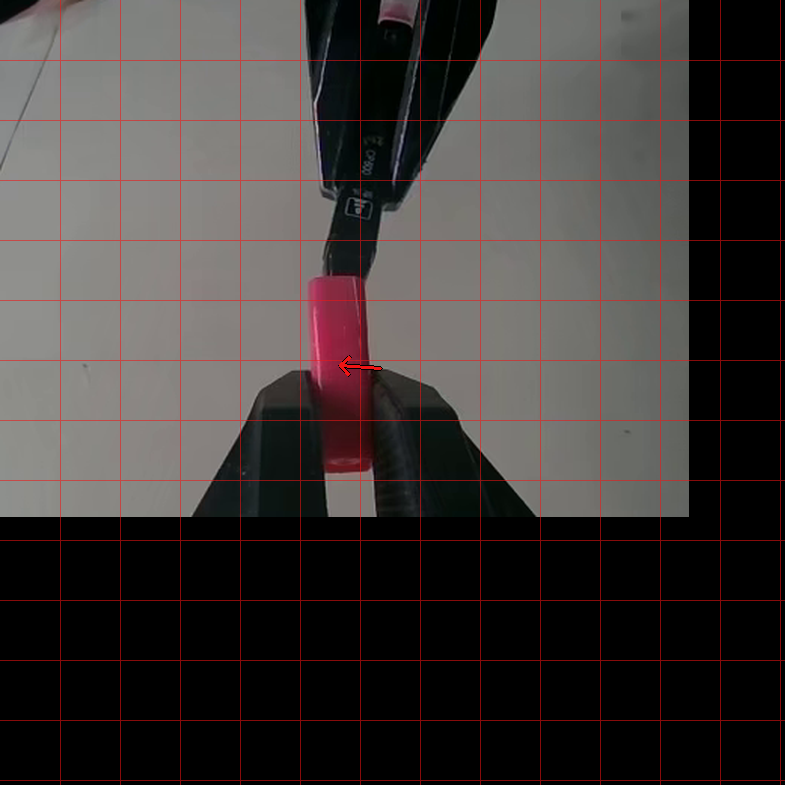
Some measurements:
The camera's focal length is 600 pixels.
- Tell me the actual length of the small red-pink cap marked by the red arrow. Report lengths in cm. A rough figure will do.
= 3
